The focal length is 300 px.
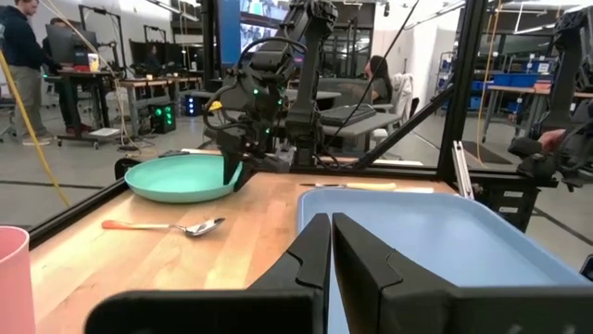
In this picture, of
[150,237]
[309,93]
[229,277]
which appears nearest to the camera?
[229,277]

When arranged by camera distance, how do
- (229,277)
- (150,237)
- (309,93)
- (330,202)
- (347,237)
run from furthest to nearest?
(309,93) → (330,202) → (150,237) → (229,277) → (347,237)

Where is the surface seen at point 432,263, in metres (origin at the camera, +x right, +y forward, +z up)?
(0.192, 0.429, -0.135)

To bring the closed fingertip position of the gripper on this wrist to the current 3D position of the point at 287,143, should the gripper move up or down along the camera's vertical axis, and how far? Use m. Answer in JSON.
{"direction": "up", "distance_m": 0.090}

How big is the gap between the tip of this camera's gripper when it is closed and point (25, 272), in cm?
28.2

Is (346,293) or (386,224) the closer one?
(346,293)

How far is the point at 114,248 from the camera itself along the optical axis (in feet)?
1.442

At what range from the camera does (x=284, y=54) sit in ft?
1.795

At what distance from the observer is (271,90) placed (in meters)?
0.536

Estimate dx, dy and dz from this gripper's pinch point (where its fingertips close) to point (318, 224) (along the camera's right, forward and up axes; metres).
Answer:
(-0.004, -0.015, 0.002)

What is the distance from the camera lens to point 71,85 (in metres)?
4.080

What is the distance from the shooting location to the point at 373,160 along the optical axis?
0.790 meters

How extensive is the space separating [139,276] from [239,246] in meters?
0.140

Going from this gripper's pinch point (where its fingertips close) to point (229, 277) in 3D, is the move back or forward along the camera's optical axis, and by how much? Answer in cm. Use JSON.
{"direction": "forward", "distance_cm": 28.1}

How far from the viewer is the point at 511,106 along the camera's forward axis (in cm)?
505.1

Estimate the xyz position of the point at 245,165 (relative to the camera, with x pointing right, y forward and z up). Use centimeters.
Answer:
(-10.4, 58.2, 0.9)

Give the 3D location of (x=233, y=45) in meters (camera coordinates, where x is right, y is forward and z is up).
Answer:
(-0.268, 1.231, 0.511)

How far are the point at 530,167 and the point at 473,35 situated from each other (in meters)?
0.385

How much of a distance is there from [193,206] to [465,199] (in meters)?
0.541

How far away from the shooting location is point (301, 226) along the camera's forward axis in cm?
48.7

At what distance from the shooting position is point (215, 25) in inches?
45.94

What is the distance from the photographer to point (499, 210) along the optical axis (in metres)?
0.793

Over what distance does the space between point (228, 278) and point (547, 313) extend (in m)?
0.393

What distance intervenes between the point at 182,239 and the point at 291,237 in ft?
0.569

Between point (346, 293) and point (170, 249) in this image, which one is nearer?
point (346, 293)

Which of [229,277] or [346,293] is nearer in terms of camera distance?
[346,293]

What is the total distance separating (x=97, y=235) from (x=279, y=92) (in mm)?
381
